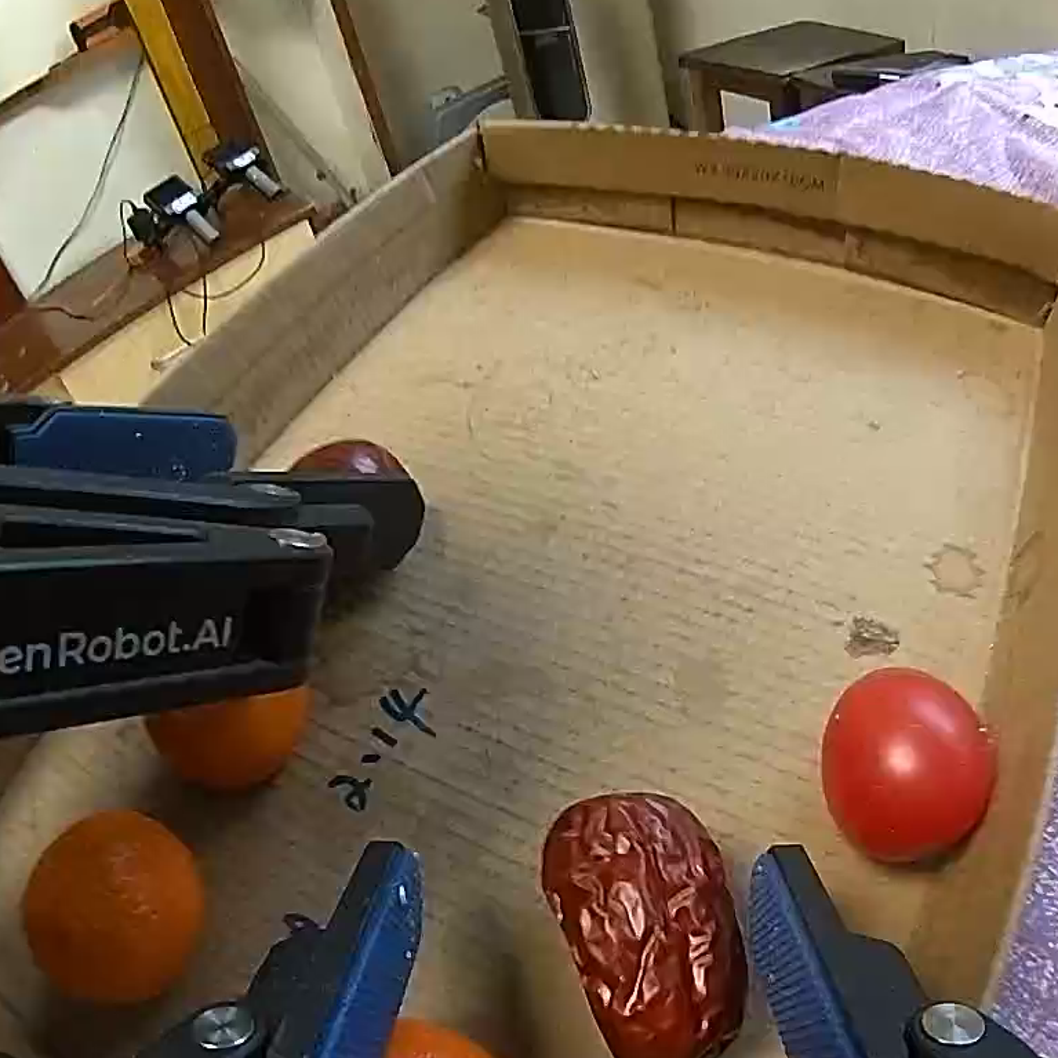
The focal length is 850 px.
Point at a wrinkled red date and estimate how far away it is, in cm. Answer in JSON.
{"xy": [629, 862], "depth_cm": 12.0}
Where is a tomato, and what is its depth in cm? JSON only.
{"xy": [905, 756], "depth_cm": 12.3}
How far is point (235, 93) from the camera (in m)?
1.455
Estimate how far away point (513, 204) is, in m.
0.277
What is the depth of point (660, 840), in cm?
12.2
